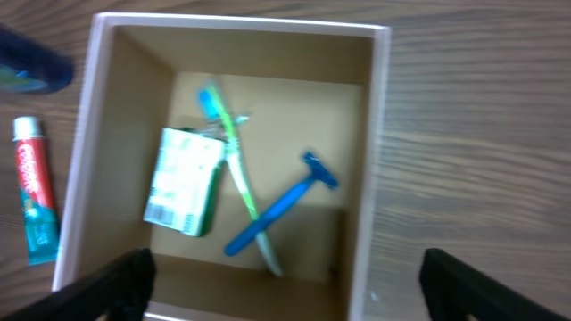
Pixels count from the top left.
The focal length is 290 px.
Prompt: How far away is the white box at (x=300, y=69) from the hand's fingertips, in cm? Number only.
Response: 19.3

